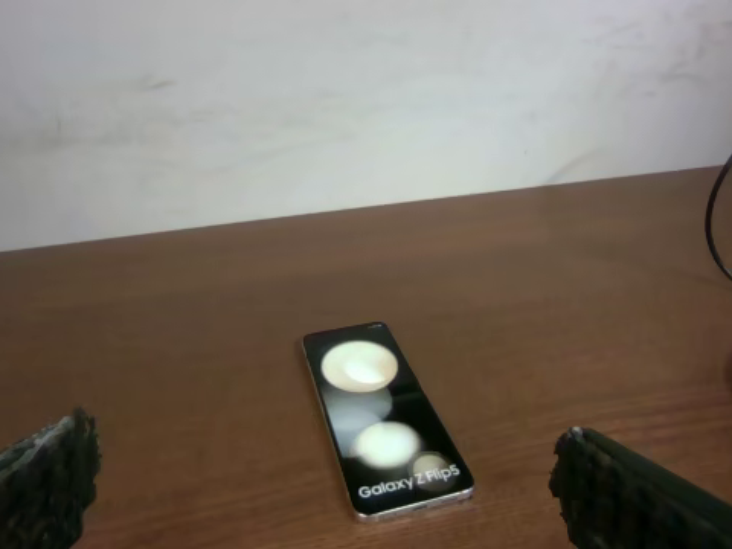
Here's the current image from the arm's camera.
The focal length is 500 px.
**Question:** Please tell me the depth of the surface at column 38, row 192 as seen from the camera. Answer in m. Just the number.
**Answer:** 0.537

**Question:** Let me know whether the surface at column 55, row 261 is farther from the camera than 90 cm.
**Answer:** No.

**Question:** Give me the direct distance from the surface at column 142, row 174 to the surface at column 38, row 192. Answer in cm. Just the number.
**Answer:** 11.7

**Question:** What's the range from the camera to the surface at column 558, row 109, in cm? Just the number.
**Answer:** 65.1

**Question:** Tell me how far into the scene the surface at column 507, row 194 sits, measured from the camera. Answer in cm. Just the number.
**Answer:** 67.9

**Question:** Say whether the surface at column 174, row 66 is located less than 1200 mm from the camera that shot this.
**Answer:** Yes.

